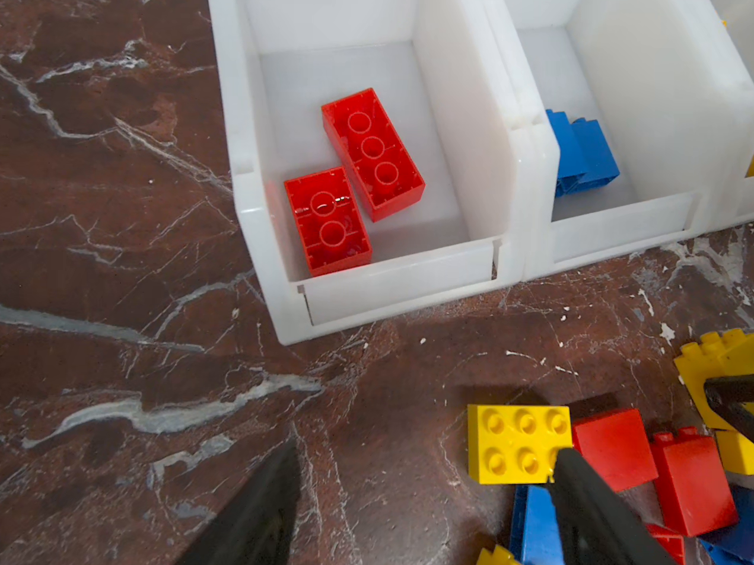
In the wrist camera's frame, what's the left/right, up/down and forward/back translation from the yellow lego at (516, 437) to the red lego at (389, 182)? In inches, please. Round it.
left: 3 inches / up: 5 inches / forward: 1 inch

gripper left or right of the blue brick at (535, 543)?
left

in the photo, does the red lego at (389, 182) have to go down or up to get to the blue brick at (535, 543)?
down

